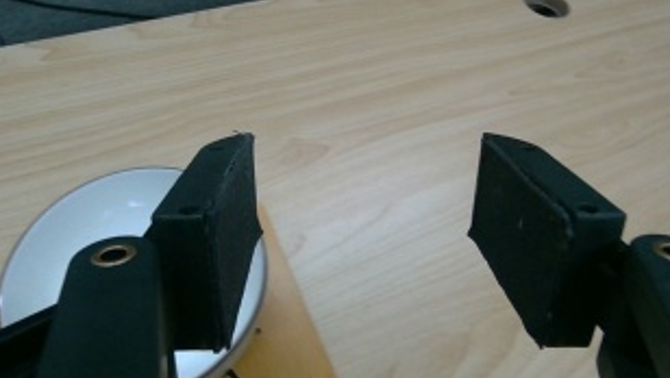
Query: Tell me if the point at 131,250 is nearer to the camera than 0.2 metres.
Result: Yep
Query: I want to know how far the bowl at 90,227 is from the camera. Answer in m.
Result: Approx. 0.205 metres
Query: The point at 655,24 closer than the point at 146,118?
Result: Nope
